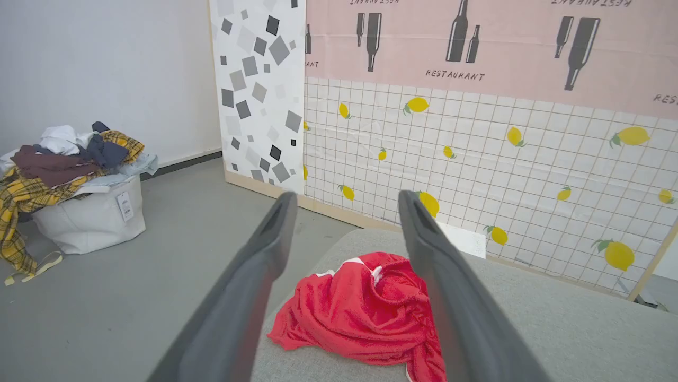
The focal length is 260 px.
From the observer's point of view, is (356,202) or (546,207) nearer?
(546,207)

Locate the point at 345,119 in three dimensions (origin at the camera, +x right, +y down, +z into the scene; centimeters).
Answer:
(3.7, -24.7, 102.9)

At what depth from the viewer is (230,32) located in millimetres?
1125

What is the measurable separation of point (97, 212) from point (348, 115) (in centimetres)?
97.9

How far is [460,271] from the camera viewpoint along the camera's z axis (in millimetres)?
86

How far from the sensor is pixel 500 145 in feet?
2.67

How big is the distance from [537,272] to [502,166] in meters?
0.40

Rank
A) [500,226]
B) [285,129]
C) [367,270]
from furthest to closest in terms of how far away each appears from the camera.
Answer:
[285,129] → [500,226] → [367,270]

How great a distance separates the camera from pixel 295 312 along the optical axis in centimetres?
32.8

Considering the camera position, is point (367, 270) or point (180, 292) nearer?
point (367, 270)

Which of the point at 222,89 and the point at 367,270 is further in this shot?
the point at 222,89

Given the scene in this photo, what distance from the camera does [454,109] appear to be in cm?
84.1

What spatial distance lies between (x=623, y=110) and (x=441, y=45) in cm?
51.9

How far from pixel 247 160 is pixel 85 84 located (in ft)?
2.59

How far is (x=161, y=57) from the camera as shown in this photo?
4.526ft

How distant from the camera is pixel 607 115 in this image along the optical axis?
668 mm

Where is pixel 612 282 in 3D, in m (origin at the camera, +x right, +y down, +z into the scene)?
(0.880, 0.321, 0.771)

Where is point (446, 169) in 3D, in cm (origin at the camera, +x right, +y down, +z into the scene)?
(39.3, -4.3, 91.6)

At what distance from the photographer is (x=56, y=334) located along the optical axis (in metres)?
0.66

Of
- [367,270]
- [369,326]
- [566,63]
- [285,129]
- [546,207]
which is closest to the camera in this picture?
[369,326]

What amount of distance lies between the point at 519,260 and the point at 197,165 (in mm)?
1845

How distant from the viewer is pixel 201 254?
0.99 m

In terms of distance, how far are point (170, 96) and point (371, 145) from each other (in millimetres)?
1229
